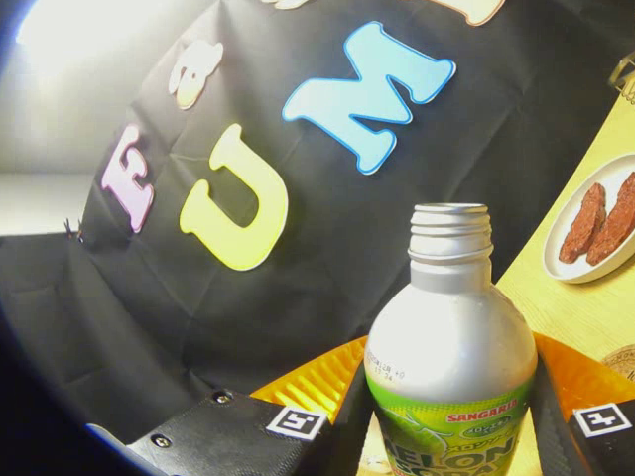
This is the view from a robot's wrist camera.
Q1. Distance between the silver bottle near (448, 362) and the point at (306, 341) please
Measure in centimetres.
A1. 65.1 cm

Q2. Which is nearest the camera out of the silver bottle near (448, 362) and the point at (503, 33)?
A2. The silver bottle near (448, 362)

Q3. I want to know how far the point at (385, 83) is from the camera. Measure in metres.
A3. 0.582 m

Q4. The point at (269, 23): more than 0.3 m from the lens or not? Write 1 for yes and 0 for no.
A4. 1

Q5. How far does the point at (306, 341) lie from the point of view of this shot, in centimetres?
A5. 69.5 cm

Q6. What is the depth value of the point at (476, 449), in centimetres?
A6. 8.7 cm

